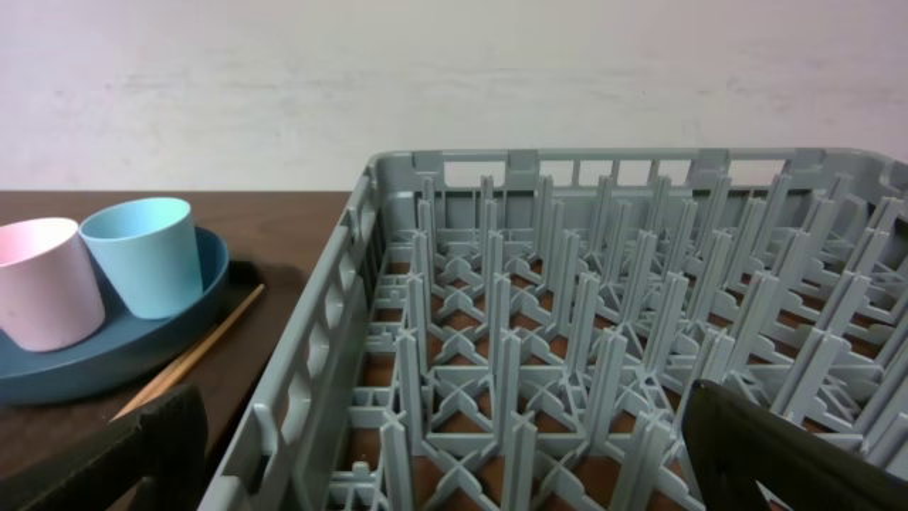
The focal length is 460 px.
- the plate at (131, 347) depth: 290 millimeters
- end effector approach distance the light blue cup: 235 millimeters
- remaining TCP advance to the wooden chopstick at (185, 362): 195 millimeters
- side offset from the gripper to the wooden chopstick at (185, 362): left 193 millimeters
